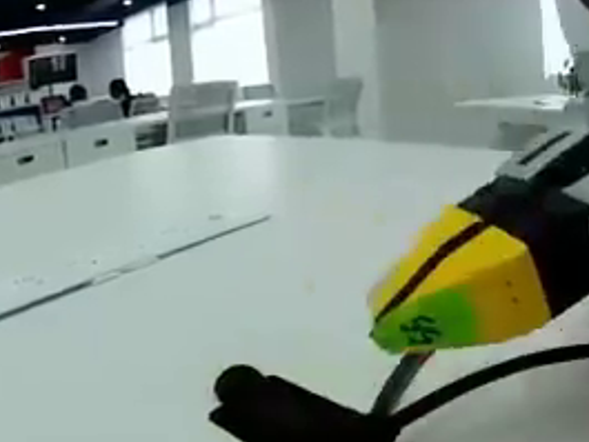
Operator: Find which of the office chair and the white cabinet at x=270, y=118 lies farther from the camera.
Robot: the white cabinet
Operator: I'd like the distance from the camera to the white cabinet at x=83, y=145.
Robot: approximately 210.9 centimetres
